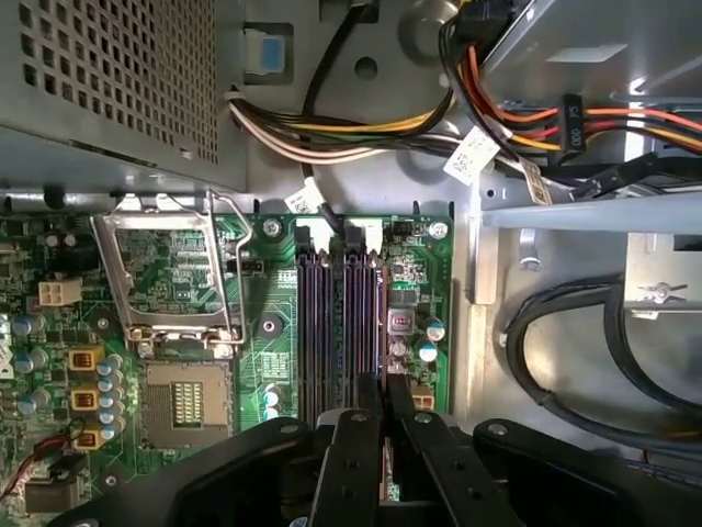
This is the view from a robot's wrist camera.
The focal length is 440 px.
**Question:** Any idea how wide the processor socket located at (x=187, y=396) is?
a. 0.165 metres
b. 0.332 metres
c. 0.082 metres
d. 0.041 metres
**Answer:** d

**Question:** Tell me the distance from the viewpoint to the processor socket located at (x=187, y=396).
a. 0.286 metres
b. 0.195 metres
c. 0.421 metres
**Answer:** b

